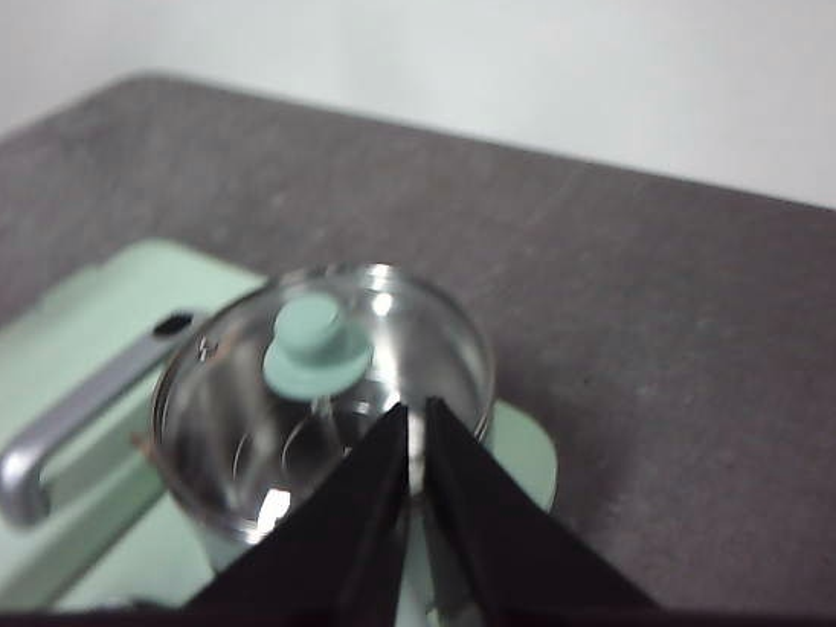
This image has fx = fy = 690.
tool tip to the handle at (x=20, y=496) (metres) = 0.284
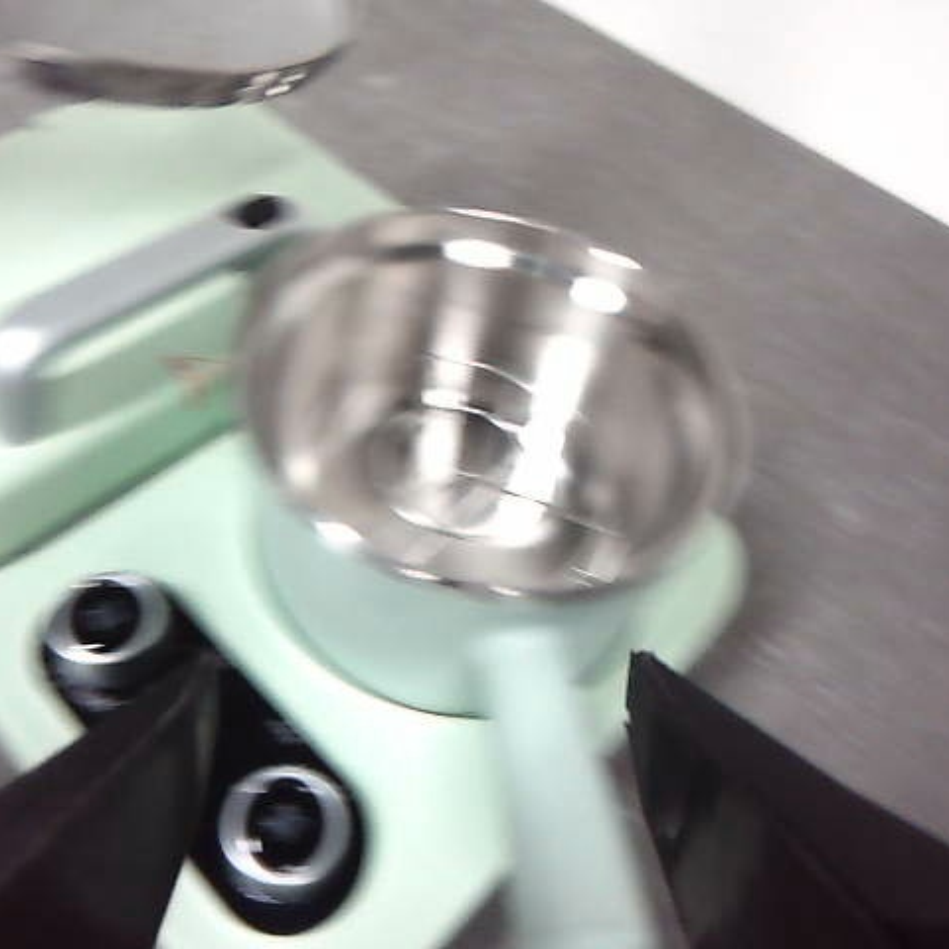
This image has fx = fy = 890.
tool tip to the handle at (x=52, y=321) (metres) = 0.214
